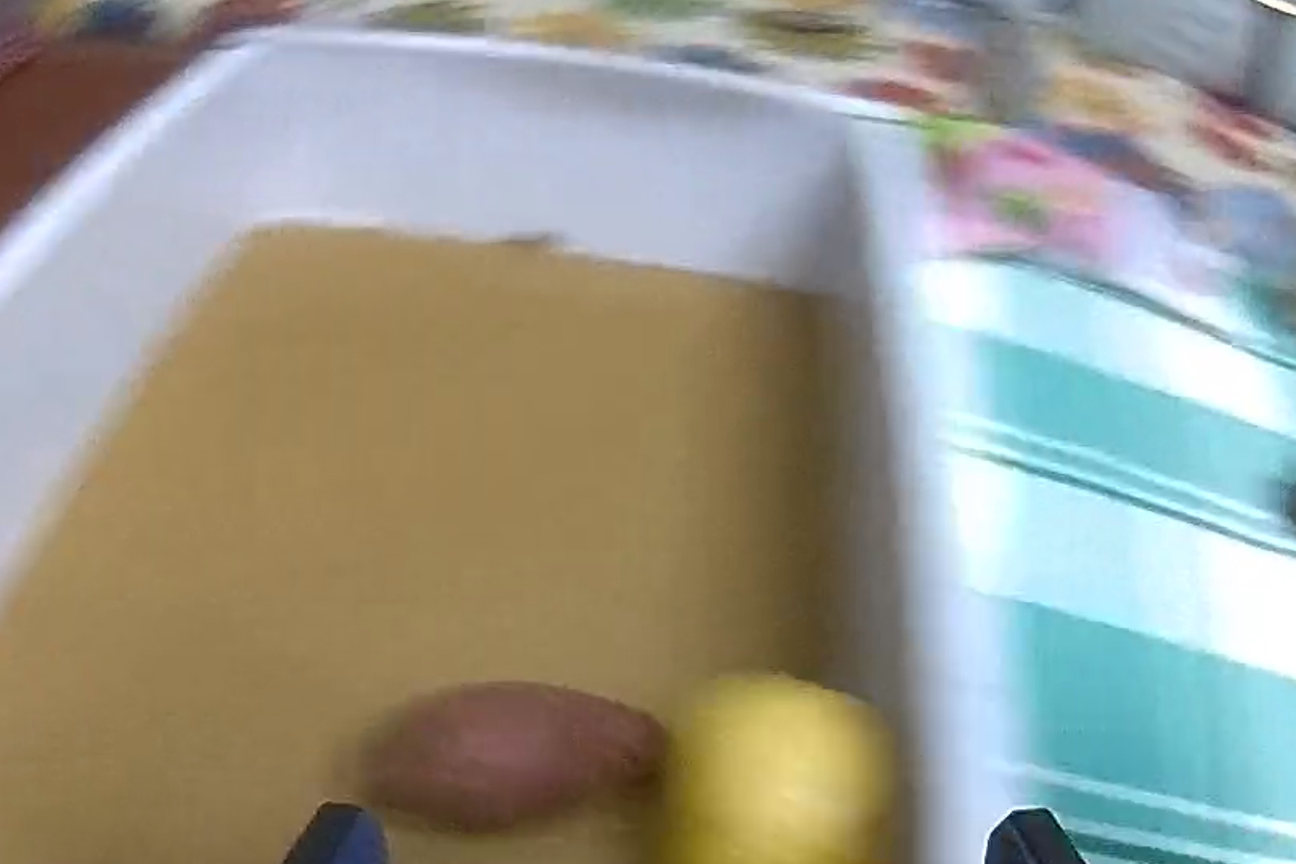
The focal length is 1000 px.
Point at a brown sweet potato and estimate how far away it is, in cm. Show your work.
Position in the image: (500, 755)
Endpoints: (513, 683), (513, 826)
Span in pixels = 826 - 683 = 143 px
Real span ≈ 3.8 cm
Depth = focal length × real span / span in pixels = 1000 × 3.8 / 143 = 26.6 cm
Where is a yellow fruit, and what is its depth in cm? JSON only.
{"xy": [776, 770], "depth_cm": 22.5}
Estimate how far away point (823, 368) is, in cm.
41.8
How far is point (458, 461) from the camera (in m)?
0.356
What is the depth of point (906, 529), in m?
0.248
